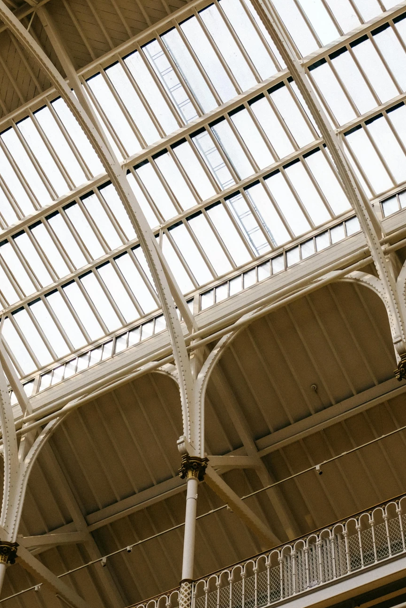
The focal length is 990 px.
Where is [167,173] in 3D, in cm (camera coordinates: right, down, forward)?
(-89, -330, 2478)

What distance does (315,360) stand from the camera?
78.5 feet

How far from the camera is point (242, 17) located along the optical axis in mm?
23077

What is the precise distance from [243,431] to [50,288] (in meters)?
6.49

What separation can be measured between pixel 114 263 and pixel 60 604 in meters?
9.04

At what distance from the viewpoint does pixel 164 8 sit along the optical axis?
23.5 metres

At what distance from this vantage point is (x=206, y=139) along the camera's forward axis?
79.4 feet

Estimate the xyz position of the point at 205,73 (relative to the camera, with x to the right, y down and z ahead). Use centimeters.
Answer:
(6, -559, 2375)

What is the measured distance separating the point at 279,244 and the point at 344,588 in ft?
32.7

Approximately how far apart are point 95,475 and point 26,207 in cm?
726

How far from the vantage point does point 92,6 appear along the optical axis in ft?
78.2

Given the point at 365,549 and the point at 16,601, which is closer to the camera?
the point at 365,549

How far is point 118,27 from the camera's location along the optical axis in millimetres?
23910

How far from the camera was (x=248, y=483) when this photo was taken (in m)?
24.9

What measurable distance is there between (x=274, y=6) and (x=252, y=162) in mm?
3761

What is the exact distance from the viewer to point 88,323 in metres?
26.7

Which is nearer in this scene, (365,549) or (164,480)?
(365,549)

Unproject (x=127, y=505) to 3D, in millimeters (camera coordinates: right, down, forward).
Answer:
(-1948, 5185, 25879)

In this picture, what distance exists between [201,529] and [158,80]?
11247mm

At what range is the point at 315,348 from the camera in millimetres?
23885

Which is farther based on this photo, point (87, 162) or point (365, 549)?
point (87, 162)
